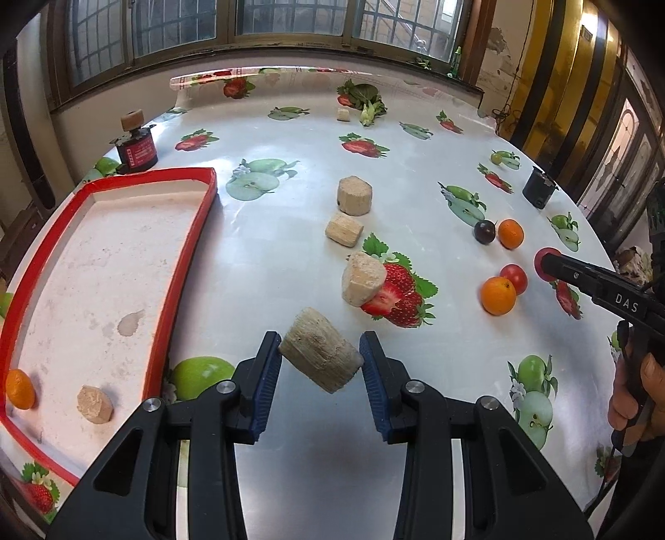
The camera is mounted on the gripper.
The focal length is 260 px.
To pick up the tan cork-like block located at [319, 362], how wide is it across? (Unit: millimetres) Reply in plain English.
Looks like 24 mm.

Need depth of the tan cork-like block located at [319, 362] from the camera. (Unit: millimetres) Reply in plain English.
Around 102 mm.

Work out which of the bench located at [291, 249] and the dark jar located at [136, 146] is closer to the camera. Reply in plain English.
It looks like the bench is nearer.

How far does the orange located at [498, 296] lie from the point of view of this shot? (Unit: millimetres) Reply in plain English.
Roughly 180 mm from the viewpoint.

